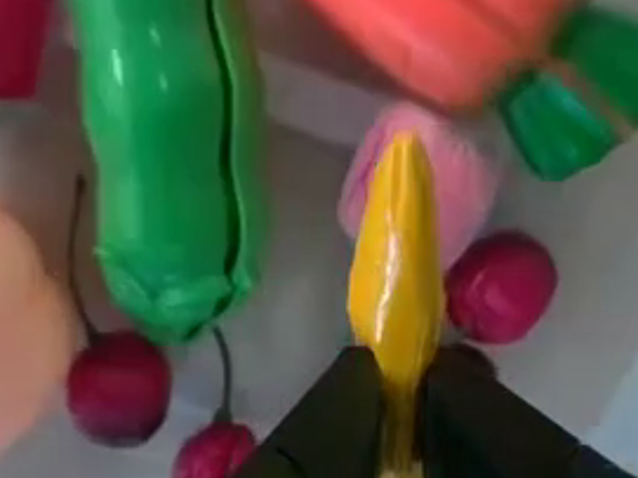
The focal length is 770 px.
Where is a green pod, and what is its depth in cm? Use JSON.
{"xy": [173, 83], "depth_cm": 12.8}
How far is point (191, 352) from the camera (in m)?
0.172
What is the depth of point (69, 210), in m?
0.161
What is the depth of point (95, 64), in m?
0.129
